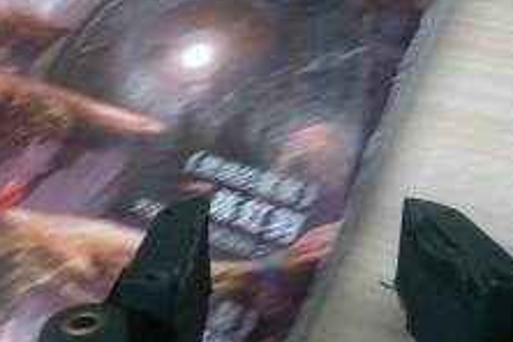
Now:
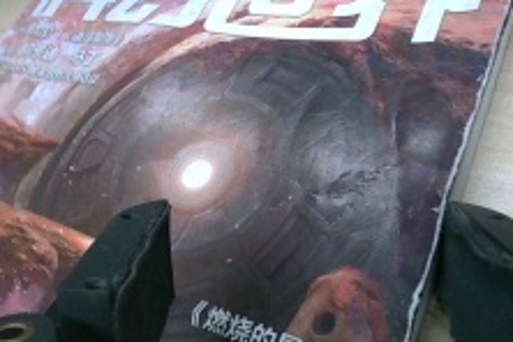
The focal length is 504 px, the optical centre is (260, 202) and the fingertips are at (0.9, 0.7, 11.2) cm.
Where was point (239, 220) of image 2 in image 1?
[233, 91]
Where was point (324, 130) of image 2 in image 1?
[310, 21]
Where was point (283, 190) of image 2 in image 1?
[271, 67]
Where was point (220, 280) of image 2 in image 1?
[214, 136]
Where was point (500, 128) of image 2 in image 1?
[458, 25]
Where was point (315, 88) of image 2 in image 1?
out of view
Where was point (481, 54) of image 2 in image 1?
out of view
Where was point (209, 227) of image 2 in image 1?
[206, 96]
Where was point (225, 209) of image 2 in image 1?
[220, 82]
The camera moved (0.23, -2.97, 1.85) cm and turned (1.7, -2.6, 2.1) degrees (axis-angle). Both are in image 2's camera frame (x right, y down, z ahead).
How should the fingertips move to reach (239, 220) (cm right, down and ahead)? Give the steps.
Same point in image 1: (233, 91)
Lens distortion: small
Without the rotation = (233, 91) rotated by (-1.7, 2.6, -2.1) degrees = (252, 107)
Parallax in y = 107 − 220 = -113 px
Pixels from centre = 107 − 202 = -95 px
Depth = (focal length × move down − pixels from centre × move ahead) / parallax = (504 × (-2.97) − (-95) × 1.85) / (-113) = (-1496.88 − (-175.75)) / (-113) = -1321.13 / (-113) = 11.7 cm
Right of the camera = (x − centre x) × depth / focal length = (239 − 260) × 11.7 / 504 = -0.5 cm
Down from the camera = (y − centre y) × depth / focal length = (220 − 202) × 11.7 / 504 = 0.4 cm
Offset = (right, down, depth) − fingertips = (-0.5, 0.4, 11.7) − (0.9, 0.7, 11.2) = (-1.4, -0.3, 0.5) cm
Would the fingertips close on that exact spot? maybe
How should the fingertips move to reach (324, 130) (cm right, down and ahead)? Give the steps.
Same point in image 1: (310, 21)
Lens distortion: small
Without the rotation = (310, 21) rotated by (-1.7, 2.6, -2.1) degrees = (326, 35)
Parallax in y = 35 − 130 = -95 px
Pixels from centre = 35 − 202 = -167 px
Depth = (focal length × move down − pixels from centre × move ahead) / parallax = (504 × (-2.97) − (-167) × 1.85) / (-95) = (-1496.88 − (-308.95)) / (-95) = -1187.93 / (-95) = 12.5 cm
Right of the camera = (x − centre x) × depth / focal length = (324 − 260) × 12.5 / 504 = 1.6 cm
Down from the camera = (y − centre y) × depth / focal length = (130 − 202) × 12.5 / 504 = -1.8 cm
Offset = (right, down, depth) − fingertips = (1.6, -1.8, 12.5) − (0.9, 0.7, 11.2) = (0.7, -2.5, 1.3) cm
Would the fingertips close on that exact spot? no
